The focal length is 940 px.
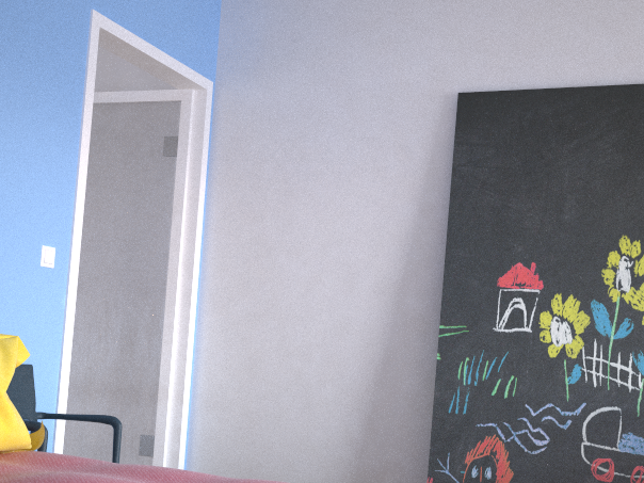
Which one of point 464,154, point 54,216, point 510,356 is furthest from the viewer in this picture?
point 464,154

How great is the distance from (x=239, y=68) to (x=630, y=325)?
90.6 inches

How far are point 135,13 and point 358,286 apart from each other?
1592 mm

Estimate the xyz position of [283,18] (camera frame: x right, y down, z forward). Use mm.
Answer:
(-196, -1118, 4785)

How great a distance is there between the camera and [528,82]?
427 cm

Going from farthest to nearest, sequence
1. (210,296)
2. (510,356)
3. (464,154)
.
(210,296), (464,154), (510,356)

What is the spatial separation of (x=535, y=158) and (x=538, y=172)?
65mm

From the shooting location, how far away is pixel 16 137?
11.4ft

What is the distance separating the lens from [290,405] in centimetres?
448

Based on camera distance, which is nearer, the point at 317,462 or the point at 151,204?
the point at 317,462

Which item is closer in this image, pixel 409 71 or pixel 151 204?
pixel 409 71

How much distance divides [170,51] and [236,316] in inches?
51.5

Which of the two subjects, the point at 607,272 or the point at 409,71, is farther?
the point at 409,71

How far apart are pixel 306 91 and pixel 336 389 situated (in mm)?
1467

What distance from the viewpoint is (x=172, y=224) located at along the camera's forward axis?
4.72m

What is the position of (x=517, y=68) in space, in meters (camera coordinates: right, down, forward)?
(0.88, -0.78, 4.30)

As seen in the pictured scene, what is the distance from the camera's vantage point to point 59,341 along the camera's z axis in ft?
12.2

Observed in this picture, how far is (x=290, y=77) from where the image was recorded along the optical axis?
4725 mm

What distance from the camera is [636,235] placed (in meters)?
3.91

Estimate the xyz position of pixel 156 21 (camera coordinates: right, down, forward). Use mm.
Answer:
(-761, -1007, 4360)

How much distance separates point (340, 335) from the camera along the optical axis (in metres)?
4.44

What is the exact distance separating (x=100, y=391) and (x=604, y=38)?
2920 millimetres

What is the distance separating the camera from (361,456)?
4.32 m
